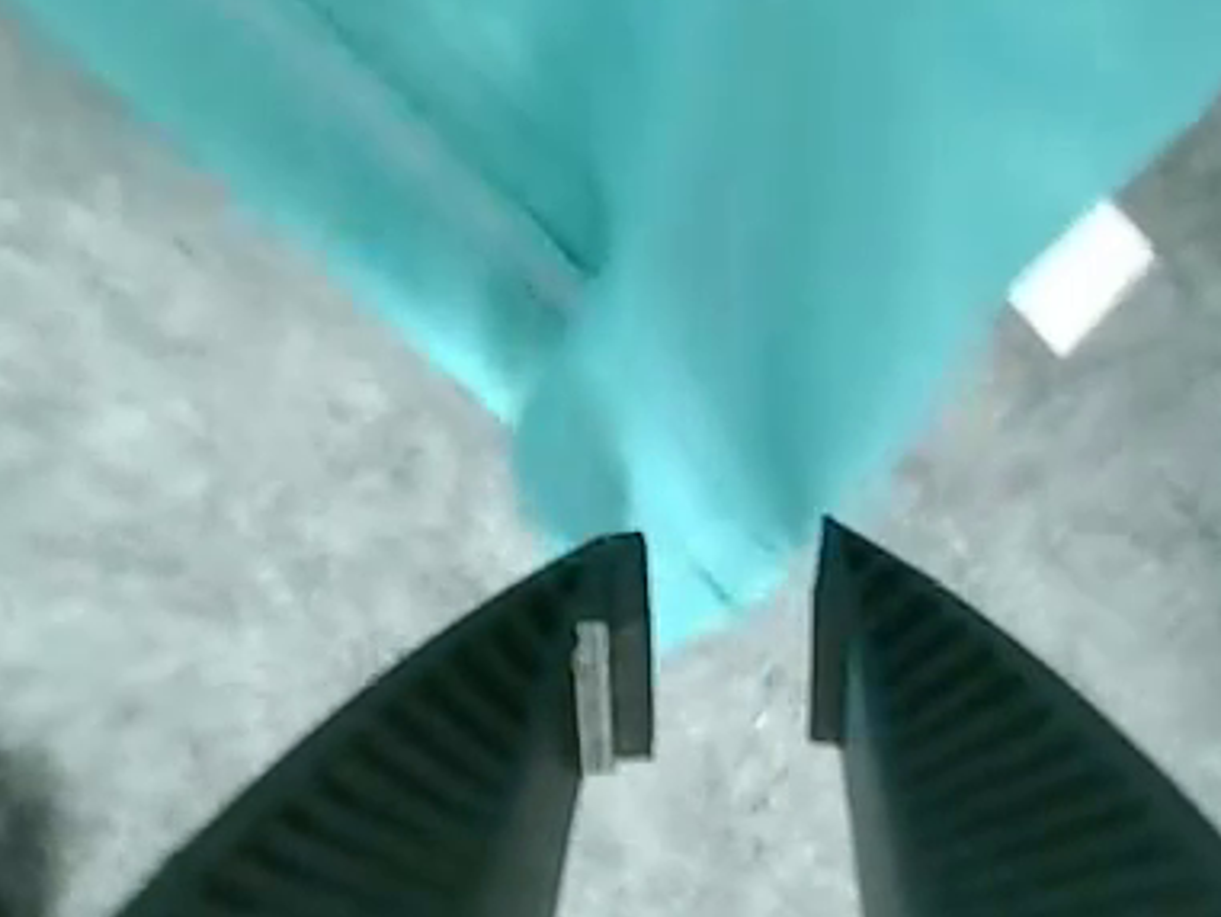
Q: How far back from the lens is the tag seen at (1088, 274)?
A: 0.159 m
